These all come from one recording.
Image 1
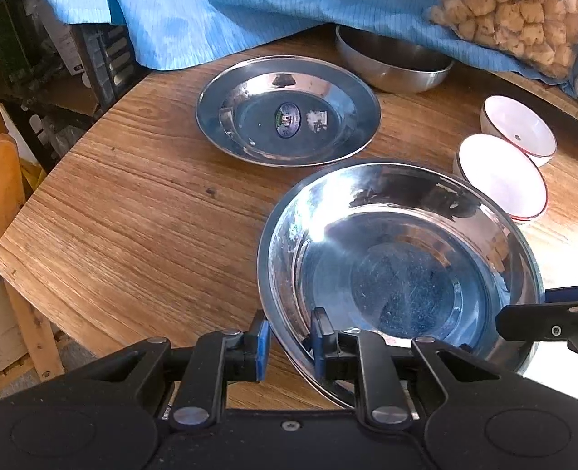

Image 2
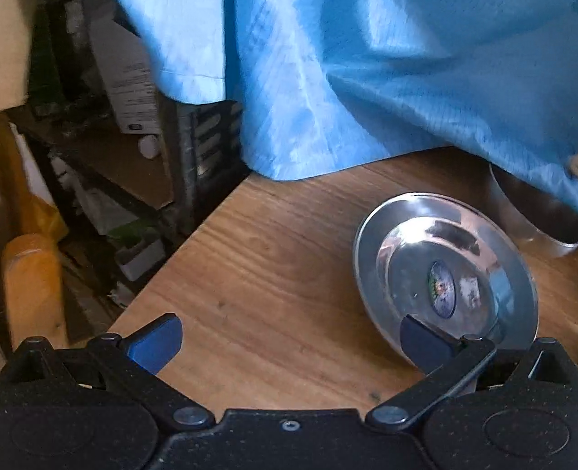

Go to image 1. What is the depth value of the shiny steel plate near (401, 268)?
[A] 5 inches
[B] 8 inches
[B]
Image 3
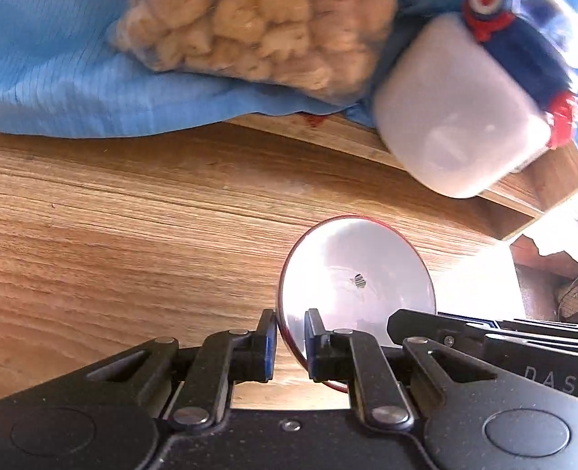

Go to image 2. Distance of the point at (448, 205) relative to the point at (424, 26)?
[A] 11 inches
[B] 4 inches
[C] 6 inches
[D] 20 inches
[C]
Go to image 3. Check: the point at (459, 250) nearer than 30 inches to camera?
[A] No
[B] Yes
[B]
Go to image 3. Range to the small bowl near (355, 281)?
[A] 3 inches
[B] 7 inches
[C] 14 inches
[B]
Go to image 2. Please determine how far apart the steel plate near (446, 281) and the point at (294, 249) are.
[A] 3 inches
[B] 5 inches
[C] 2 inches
[B]
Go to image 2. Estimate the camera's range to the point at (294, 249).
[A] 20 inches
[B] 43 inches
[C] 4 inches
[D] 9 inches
[D]
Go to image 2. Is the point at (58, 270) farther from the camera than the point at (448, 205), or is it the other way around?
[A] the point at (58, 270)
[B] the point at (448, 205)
[B]
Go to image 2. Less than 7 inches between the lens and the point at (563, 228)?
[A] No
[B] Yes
[A]
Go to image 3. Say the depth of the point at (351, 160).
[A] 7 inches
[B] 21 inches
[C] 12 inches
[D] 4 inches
[C]
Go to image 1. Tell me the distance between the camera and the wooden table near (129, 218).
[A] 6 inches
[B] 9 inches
[B]
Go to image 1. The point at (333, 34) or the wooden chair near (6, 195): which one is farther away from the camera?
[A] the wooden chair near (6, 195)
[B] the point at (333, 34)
[B]
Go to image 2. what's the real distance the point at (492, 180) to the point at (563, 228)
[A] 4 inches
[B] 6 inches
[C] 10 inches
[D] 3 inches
[A]
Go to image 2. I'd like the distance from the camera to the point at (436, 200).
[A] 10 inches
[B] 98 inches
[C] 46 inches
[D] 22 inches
[A]
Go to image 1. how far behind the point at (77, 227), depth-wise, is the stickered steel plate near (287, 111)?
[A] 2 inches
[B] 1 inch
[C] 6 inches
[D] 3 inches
[D]
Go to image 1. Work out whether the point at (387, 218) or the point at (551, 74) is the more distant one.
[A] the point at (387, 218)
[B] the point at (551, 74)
[B]
